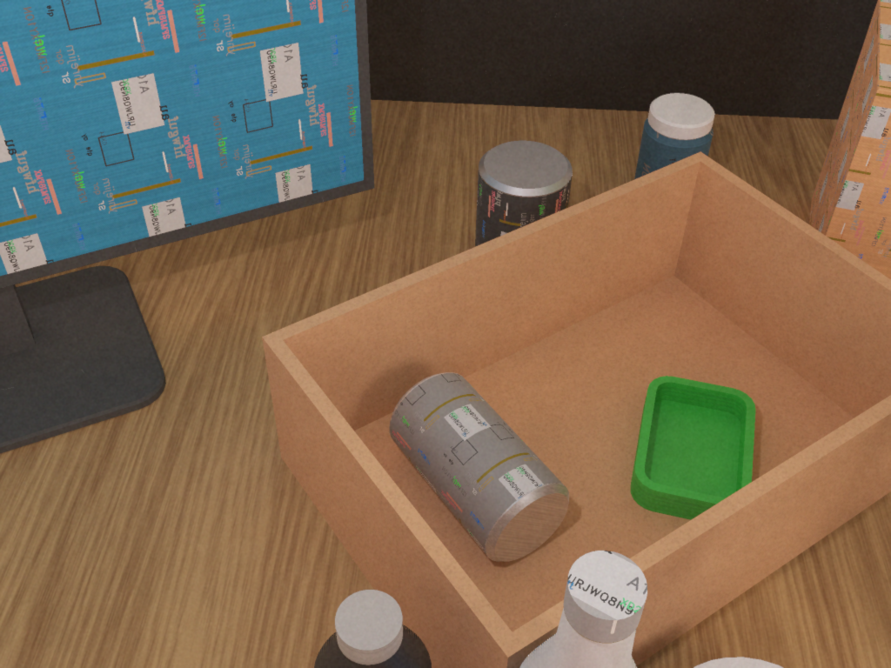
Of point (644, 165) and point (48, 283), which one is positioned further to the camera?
point (644, 165)

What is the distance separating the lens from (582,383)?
30.06 inches

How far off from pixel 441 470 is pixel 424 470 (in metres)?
0.020

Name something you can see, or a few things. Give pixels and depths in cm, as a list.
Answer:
- tray [692,446]: 71.6 cm

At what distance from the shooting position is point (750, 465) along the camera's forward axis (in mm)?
679

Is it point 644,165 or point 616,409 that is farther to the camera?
point 644,165

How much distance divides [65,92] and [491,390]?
36.1 cm

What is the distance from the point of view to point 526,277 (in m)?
0.734

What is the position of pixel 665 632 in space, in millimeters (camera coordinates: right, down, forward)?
(131, 178, 594)

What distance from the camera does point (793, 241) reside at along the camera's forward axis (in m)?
0.724

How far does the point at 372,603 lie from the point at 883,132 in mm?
509

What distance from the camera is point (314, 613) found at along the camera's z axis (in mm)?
623

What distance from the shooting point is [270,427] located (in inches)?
28.79

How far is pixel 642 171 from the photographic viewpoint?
2.941ft

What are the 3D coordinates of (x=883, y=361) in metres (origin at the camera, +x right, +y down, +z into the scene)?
(0.305, 0.019, 0.697)

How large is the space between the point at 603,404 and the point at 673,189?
0.584ft

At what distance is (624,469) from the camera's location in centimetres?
70.4
